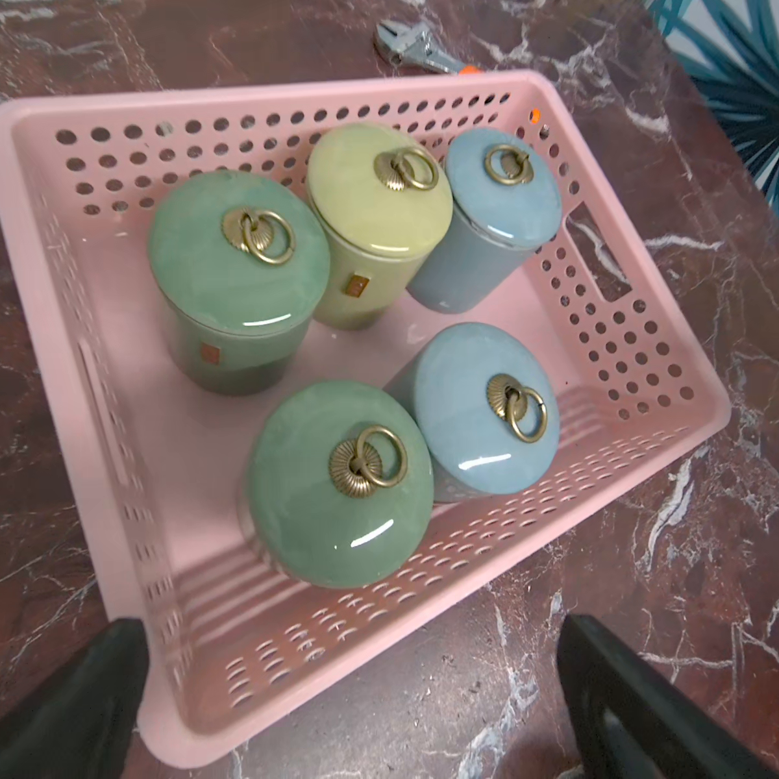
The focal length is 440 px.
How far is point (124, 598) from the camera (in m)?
0.15
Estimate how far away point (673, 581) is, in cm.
31.7
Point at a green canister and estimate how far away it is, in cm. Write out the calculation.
Pixel: (237, 245)
Edge pixels: (164, 295), (329, 264)
Size in the image = sqrt((329 - 164)^2 + (295 - 264)^2) = 168 px
True size ≈ 7.3 cm
Distance = focal length * true size / size in the image = 440 * 7.3 / 168 = 19.1 cm
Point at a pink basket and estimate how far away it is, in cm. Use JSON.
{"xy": [90, 174], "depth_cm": 22.6}
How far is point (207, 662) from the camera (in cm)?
20.9
